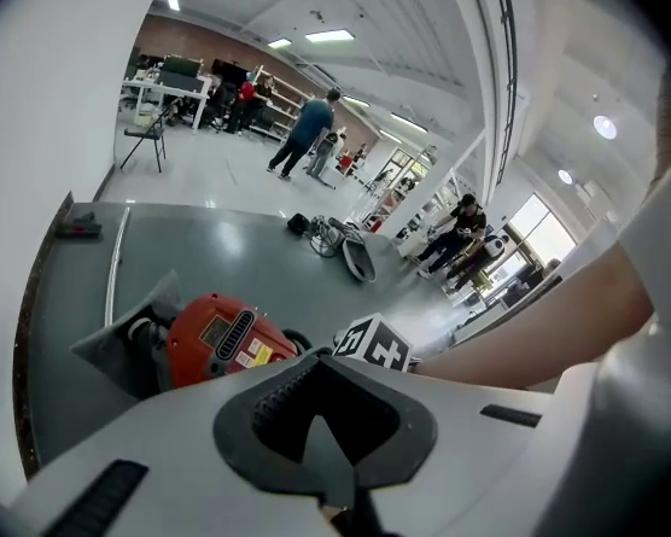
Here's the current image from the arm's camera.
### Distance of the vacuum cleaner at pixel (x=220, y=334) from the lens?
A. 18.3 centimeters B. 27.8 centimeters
B

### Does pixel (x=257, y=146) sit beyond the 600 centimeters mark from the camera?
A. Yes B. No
B

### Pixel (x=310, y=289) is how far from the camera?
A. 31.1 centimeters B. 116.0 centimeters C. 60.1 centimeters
B

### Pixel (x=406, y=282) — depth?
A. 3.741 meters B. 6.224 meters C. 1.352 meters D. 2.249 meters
D

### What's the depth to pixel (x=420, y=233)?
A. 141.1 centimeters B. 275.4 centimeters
B

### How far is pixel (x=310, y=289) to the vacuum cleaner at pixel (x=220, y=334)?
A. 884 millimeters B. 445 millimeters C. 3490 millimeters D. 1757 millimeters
A

